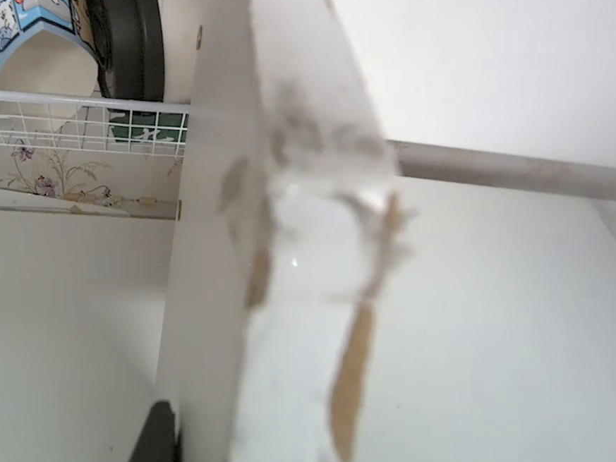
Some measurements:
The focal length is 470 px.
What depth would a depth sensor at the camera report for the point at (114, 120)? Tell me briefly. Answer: 21.8cm.
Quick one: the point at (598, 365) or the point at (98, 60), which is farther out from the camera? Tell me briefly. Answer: Looks like the point at (98, 60).
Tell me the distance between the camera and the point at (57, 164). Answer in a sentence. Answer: The point at (57, 164) sits about 45.1cm away.
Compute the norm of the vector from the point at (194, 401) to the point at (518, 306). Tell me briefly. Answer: roughly 14.2cm
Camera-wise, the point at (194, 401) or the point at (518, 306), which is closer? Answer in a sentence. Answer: The point at (194, 401) is closest.
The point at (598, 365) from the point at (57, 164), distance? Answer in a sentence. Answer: They're about 45.5cm apart.
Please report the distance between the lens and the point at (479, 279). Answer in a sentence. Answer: It's 18.2cm away.
